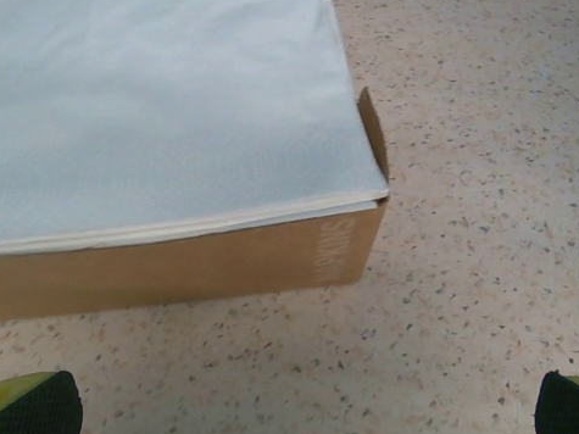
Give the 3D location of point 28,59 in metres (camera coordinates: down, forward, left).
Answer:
(-0.061, 0.187, 0.101)

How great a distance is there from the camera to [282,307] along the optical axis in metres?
0.197

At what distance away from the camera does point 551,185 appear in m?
0.237

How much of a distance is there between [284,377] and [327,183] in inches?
3.09

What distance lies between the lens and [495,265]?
212 millimetres

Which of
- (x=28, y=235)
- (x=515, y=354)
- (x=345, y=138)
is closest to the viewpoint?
(x=28, y=235)

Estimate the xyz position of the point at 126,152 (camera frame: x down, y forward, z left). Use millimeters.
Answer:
(-22, 163, 56)

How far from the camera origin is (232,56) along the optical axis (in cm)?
18.9

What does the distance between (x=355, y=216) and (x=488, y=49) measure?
0.201 m

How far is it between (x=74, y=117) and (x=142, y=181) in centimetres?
3.9

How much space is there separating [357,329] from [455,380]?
4.3 cm

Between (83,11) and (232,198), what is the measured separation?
0.117 meters

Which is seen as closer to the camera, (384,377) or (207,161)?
(207,161)

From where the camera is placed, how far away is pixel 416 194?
0.231 meters

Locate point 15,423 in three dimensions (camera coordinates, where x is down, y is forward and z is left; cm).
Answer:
(3.2, 7.4, 4.3)

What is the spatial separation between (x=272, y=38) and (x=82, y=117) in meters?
0.081

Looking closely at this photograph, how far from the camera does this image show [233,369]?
18.3 centimetres

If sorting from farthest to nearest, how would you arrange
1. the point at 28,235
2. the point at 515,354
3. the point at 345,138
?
1. the point at 515,354
2. the point at 345,138
3. the point at 28,235

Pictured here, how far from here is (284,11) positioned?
0.205 m

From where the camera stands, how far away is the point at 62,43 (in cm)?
19.2

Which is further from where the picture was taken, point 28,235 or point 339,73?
point 339,73

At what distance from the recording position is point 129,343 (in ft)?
0.615
